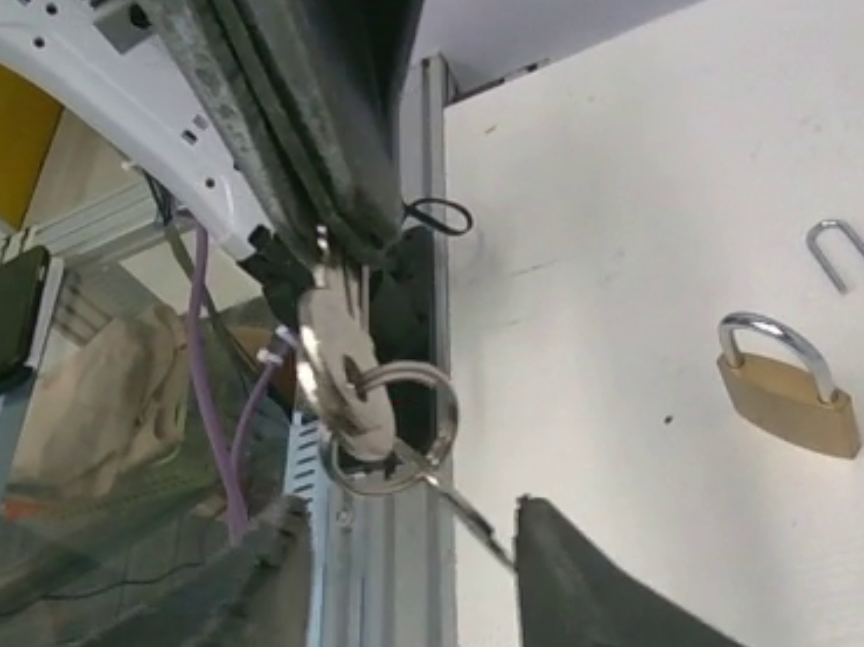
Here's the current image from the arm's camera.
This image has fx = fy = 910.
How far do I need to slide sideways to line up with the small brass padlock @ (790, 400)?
Seen from the wrist camera, the small brass padlock @ (790, 400) is offset from the fingertips by 17.5 centimeters right.
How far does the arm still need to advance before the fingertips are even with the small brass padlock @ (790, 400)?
Along the tool axis, the small brass padlock @ (790, 400) sits beyond the tool tip by 19.5 centimeters.
